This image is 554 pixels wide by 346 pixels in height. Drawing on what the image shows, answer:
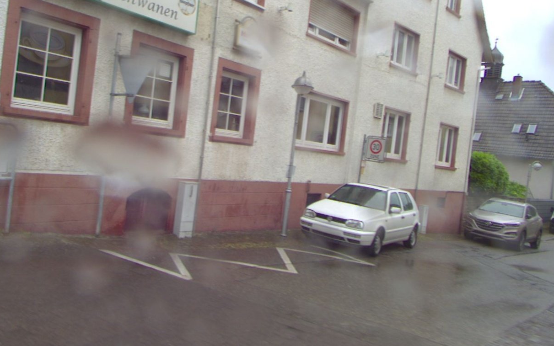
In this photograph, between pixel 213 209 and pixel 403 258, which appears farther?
pixel 403 258

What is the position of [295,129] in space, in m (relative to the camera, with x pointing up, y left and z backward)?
(1.03, -0.42, -11.05)

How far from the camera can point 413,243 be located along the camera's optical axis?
12009 millimetres

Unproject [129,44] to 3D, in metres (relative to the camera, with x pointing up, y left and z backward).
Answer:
(2.03, 2.42, -7.11)

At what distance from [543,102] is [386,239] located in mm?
32581

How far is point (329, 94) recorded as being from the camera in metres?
12.3

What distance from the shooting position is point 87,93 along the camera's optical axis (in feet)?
21.8

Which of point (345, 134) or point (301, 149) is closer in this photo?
point (301, 149)

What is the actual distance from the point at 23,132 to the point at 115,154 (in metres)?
1.56

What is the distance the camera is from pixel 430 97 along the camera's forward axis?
16.3m

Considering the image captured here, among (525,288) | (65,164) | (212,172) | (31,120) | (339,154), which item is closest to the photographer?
(31,120)

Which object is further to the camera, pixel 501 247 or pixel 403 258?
pixel 501 247

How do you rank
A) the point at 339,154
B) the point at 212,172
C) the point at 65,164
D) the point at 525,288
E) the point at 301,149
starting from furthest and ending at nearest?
the point at 339,154 > the point at 301,149 > the point at 525,288 > the point at 212,172 > the point at 65,164

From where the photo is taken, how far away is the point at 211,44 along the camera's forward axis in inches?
336

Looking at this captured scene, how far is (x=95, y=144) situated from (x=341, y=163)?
7835 mm

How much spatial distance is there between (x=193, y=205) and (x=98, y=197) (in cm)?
191

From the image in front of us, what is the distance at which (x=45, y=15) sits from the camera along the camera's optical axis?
19.6 feet

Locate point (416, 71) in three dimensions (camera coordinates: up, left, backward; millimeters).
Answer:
(3280, -4601, -15467)

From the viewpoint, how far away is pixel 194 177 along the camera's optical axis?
8.63 meters

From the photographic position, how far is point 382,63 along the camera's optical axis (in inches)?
546

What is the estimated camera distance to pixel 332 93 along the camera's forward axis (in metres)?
12.4

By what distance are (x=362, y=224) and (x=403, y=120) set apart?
714 cm

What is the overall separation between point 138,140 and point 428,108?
38.6ft
